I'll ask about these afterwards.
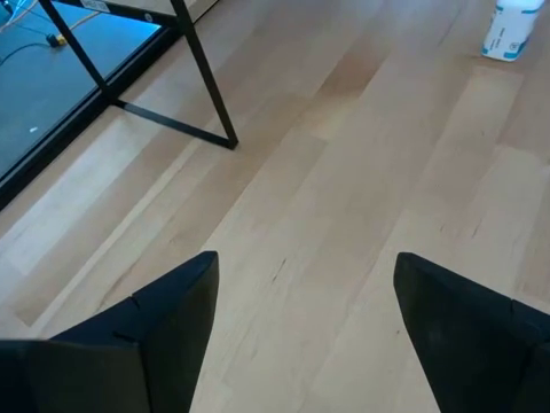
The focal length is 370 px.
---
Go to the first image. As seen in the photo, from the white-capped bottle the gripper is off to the left.
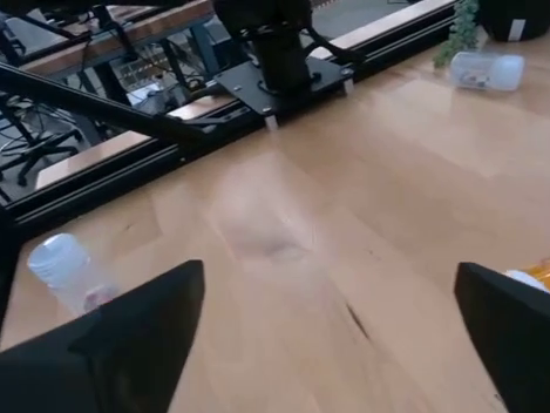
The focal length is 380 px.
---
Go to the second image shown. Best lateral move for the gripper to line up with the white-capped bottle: left.
